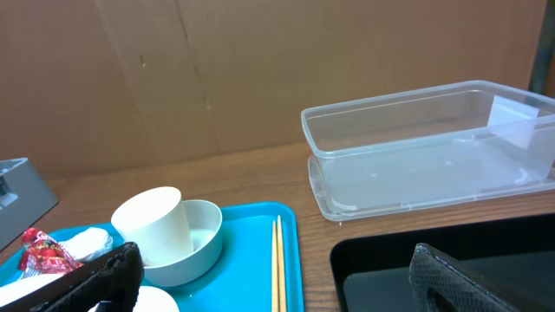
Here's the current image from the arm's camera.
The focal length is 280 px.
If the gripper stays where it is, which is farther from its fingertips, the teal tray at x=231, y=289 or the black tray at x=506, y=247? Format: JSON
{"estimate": "black tray"}
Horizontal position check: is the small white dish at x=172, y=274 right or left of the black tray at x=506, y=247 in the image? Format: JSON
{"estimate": "left"}
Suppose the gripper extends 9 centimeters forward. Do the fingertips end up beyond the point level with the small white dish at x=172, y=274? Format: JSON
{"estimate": false}
